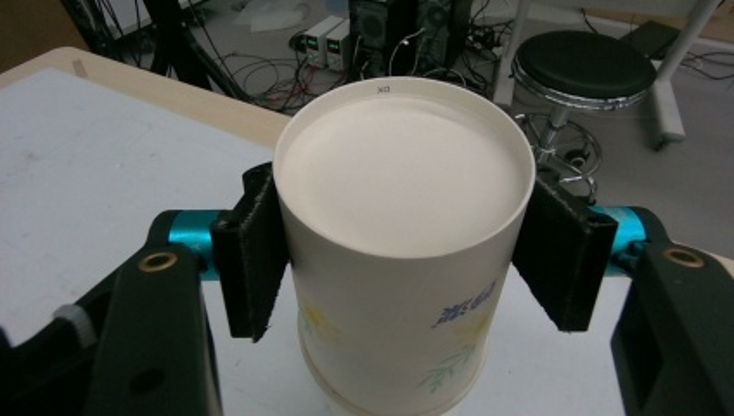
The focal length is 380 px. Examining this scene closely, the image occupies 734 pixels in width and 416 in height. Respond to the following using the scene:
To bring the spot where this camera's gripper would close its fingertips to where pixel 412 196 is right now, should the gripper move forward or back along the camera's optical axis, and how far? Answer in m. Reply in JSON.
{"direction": "back", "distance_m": 0.027}

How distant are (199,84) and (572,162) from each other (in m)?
1.372

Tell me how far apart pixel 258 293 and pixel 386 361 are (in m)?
0.038

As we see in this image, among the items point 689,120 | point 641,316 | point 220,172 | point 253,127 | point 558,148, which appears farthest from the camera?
point 689,120

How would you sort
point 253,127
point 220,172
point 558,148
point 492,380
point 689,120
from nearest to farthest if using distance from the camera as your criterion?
point 492,380 < point 220,172 < point 253,127 < point 558,148 < point 689,120

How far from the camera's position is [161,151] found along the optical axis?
16.03 inches

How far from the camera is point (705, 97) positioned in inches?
61.48

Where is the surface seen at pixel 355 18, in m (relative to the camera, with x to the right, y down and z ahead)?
(-0.043, -0.727, 1.443)

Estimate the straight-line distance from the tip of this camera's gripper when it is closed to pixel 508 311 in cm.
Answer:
20.4

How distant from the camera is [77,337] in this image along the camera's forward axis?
0.208 ft

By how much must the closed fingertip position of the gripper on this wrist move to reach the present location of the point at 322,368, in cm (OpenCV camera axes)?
(-2.3, 4.4, 0.6)

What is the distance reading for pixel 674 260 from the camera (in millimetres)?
67

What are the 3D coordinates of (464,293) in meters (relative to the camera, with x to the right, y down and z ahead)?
(0.022, 0.019, 0.083)

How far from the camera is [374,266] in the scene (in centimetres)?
7.4

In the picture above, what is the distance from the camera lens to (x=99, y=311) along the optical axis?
2.65 inches

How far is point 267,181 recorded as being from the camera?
0.091m

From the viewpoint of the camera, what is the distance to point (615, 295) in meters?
0.284

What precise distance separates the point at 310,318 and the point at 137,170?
14.50 inches

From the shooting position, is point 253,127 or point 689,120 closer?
point 253,127

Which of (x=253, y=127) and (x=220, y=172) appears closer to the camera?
(x=220, y=172)

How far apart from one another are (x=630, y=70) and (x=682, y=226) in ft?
1.920

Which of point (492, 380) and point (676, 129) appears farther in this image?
point (676, 129)

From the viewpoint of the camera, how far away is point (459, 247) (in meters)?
0.073

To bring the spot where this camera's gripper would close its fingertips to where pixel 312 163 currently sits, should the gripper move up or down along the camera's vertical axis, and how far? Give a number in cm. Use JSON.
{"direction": "up", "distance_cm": 1.7}

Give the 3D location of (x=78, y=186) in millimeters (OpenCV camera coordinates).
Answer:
(-291, -21, 377)

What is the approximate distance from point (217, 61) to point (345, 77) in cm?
70.2

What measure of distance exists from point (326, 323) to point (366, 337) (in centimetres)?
1.2
